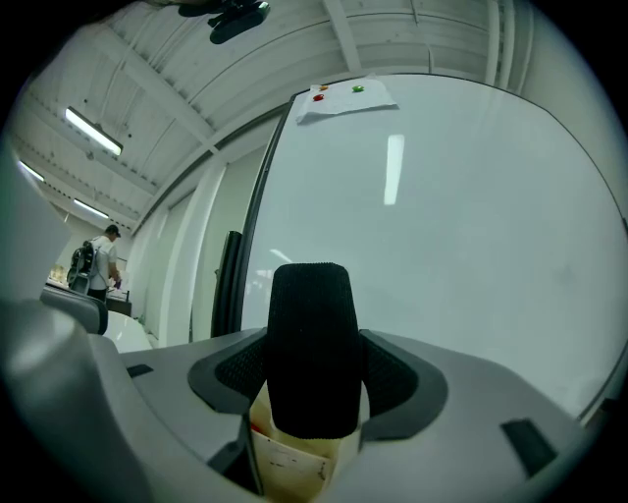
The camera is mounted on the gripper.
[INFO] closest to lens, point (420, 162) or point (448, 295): point (448, 295)
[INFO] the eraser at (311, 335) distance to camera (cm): 8.2
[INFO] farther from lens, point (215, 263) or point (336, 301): point (215, 263)
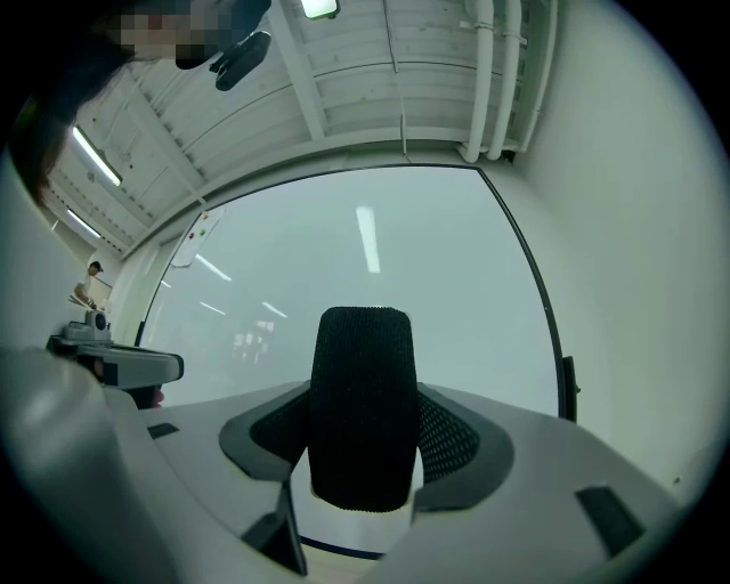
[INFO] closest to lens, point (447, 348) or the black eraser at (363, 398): black eraser at (363, 398)
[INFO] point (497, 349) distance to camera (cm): 21.7
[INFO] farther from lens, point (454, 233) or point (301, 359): point (454, 233)
